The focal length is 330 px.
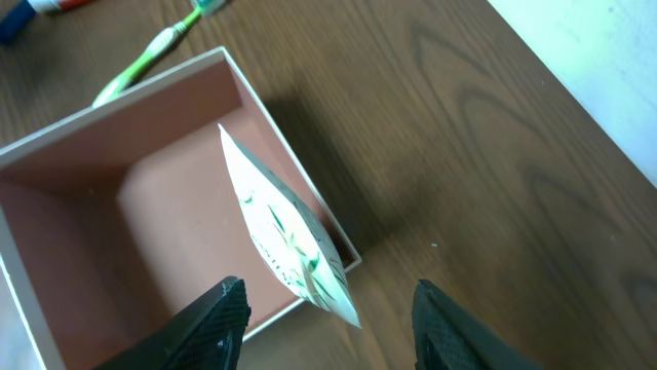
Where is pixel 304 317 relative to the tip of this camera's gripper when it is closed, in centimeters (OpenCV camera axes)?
(-1.8, 8.2, 19.6)

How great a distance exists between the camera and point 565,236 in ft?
1.061

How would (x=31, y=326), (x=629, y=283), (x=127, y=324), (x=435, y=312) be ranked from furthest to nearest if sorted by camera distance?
(x=629, y=283) > (x=127, y=324) > (x=31, y=326) > (x=435, y=312)

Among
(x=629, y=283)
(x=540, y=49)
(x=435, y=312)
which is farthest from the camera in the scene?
(x=540, y=49)

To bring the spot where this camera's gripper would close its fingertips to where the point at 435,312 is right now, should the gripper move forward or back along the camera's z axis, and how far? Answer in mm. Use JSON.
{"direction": "back", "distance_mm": 20}

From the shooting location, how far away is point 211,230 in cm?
30.6

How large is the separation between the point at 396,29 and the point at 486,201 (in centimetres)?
21.6

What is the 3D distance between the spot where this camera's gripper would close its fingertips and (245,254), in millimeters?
221

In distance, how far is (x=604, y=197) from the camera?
1.107ft

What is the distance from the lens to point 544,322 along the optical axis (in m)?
0.300

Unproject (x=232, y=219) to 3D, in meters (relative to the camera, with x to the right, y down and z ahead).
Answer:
(-0.086, 0.033, 0.309)

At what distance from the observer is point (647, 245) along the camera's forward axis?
32.7 centimetres

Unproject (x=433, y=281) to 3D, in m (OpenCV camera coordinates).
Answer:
(0.099, 0.089, 0.305)

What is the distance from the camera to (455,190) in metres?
0.330

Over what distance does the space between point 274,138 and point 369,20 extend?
0.210 meters

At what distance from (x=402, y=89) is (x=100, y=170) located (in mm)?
304

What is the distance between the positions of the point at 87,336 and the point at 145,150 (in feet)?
0.518

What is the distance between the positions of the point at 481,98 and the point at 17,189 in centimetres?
42.9

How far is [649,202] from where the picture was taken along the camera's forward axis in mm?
338

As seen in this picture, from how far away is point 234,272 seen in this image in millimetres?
297

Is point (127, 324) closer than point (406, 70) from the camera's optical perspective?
Yes

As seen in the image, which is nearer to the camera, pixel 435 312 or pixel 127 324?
pixel 435 312

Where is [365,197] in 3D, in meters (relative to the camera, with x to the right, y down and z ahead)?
(0.039, 0.014, 0.323)

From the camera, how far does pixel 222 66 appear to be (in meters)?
0.269

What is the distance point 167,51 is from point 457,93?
31.6cm

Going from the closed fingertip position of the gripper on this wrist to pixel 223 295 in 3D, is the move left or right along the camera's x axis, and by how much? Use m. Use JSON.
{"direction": "left", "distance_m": 0.024}
